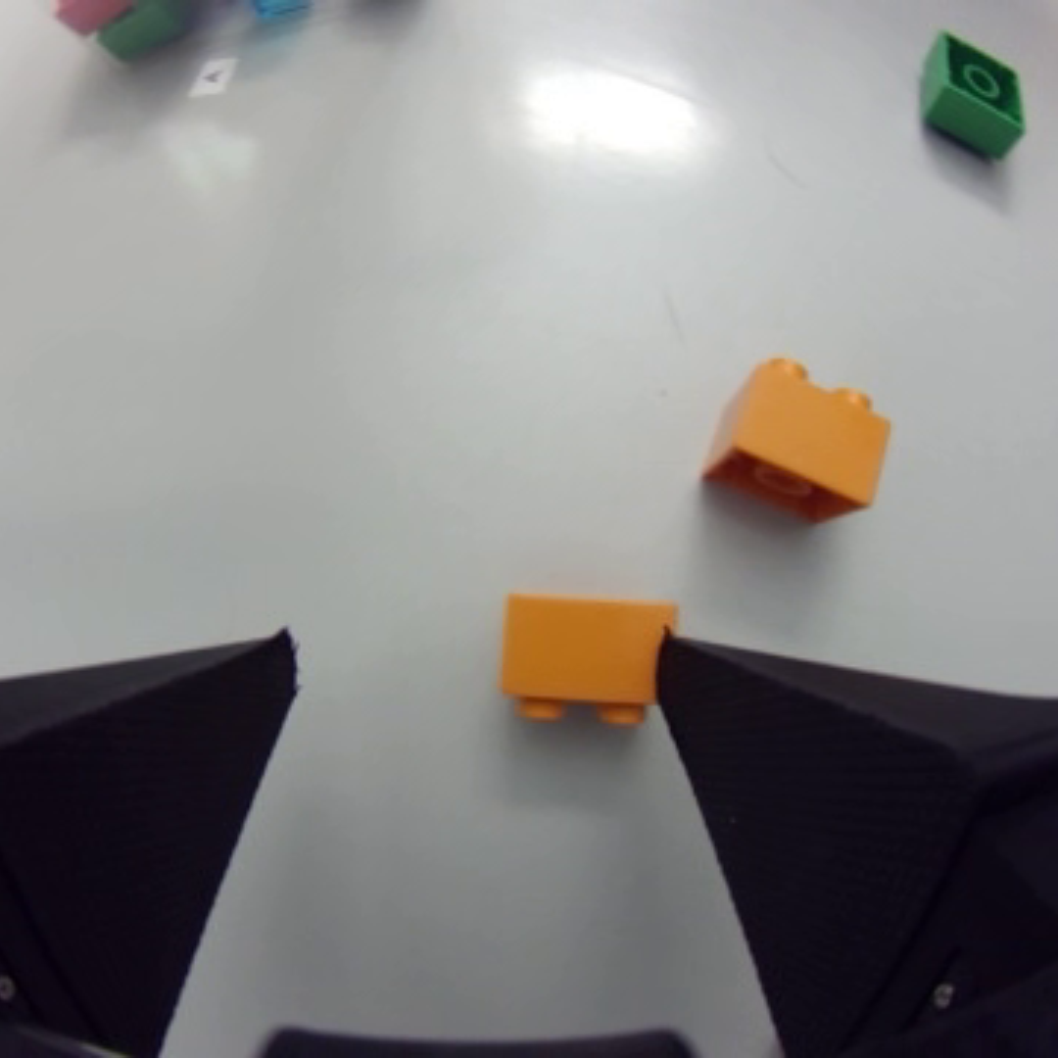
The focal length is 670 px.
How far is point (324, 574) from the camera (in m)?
0.159
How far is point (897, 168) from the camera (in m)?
0.157
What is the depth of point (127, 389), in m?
0.176
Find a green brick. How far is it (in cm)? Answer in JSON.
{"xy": [968, 83], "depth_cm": 13.9}
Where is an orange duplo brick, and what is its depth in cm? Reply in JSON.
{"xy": [577, 642], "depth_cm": 11.9}
